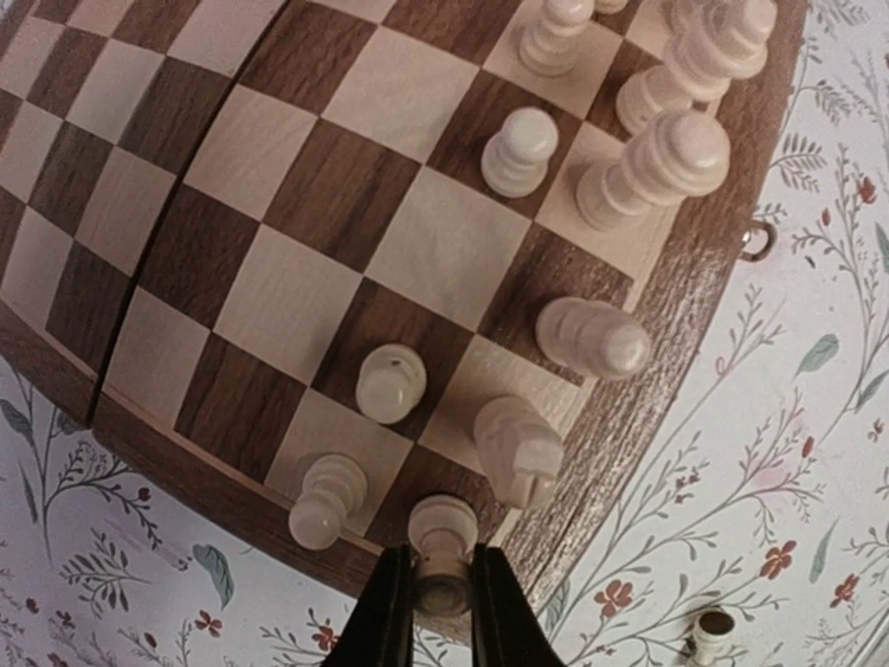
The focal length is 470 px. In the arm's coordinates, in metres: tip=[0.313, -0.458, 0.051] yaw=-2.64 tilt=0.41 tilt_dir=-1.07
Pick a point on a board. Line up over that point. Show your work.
Board: pixel (278, 210)
Going straight down, the gripper lands at: (442, 566)
Offset right in the image ≈ -0.040 m
Offset up in the image ≈ 0.080 m
Image right, in the arm's axes = (cos(yaw), sin(yaw)) = (cos(-2.64), sin(-2.64)) = (-0.877, -0.481)
Image up, in the arm's axes = (-sin(yaw), cos(yaw)) = (0.481, -0.877)
Move = offset right × image right + offset up × image up = -0.040 × (-0.877, -0.481) + 0.080 × (0.481, -0.877) = (0.074, -0.051) m
New position = tip + move = (0.313, -0.458) + (0.074, -0.051) = (0.387, -0.509) m
Distance to move = √(0.074² + (-0.051)²) = 0.090 m
Lined up to begin with (within 0.02 m)? 0.090 ≥ 0.02, so no
